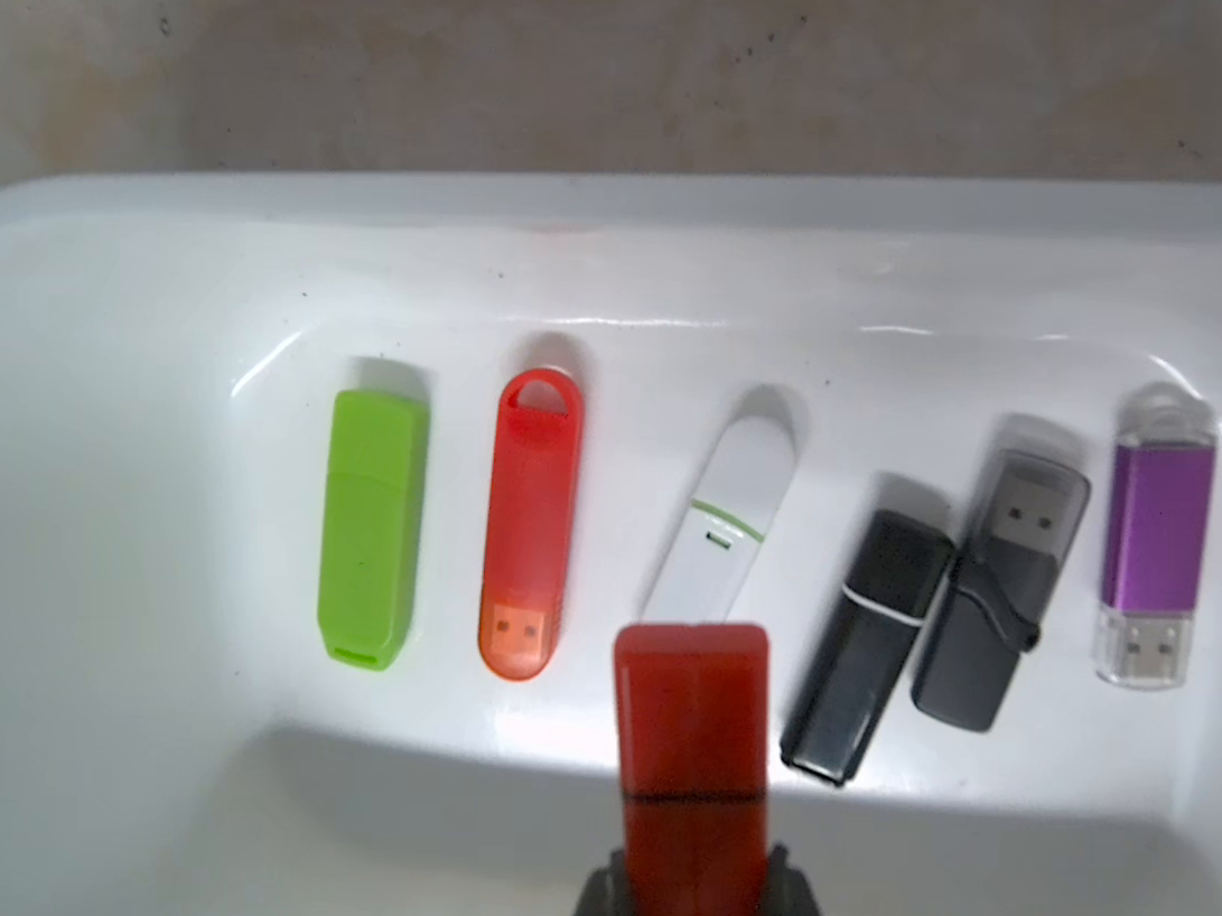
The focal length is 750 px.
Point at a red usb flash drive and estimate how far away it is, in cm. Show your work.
Location: (541, 403)
Edges: (515, 680), (544, 368)
Apparent size = √((544 - 515)² + (680 - 368)²) = 313 px
Physical size ≈ 6.2 cm
Depth = focal length · physical size / apparent size = 750 · 6.2 / 313 = 14.9 cm
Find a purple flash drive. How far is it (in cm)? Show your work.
Location: (1168, 427)
Edges: (1141, 687), (1172, 388)
Apparent size = √((1172 - 1141)² + (687 - 388)²) = 301 px
Physical size ≈ 5.5 cm
Depth = focal length · physical size / apparent size = 750 · 5.5 / 301 = 13.7 cm
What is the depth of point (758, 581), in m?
0.161
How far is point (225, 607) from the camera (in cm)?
16.2
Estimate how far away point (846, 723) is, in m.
0.156
